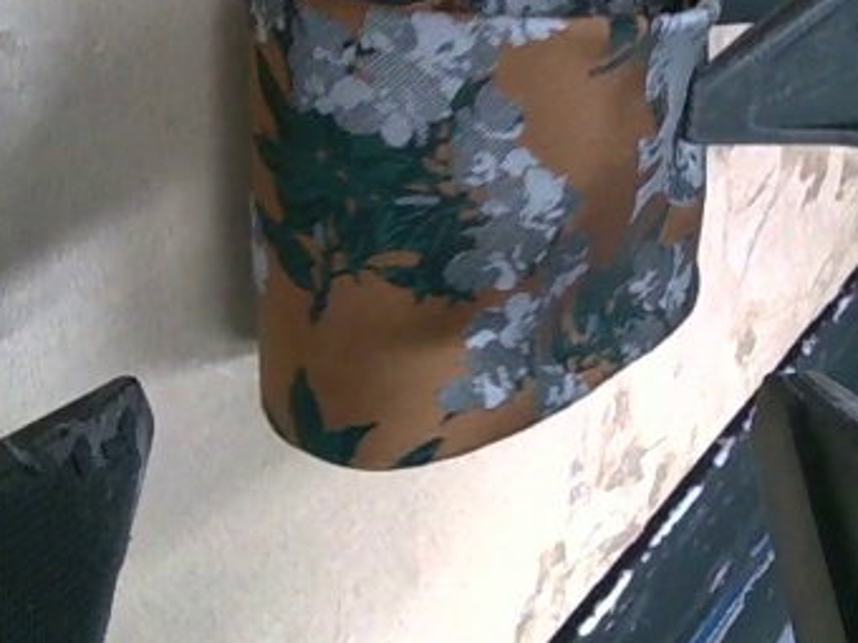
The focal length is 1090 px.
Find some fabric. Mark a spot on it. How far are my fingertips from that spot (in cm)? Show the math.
Where the fingertips would meet: pixel (471, 401), depth ≈ 14.8 cm
Fabric: pixel (478, 175), depth ≈ 15.4 cm
Forward = object depth - fingertip depth = 15.4 - 14.8 = 0.6 cm
Right of the fingertips ≈ 0.1 cm
Down from the fingertips ≈ -3.1 cm
Total distance = √(forward² + right² + down²) = √(0.6² + 0.1² + (-3.1)²) = 3.2 cm
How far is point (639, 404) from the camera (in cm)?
31.4
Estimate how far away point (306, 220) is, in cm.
15.8
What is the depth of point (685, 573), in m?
0.36
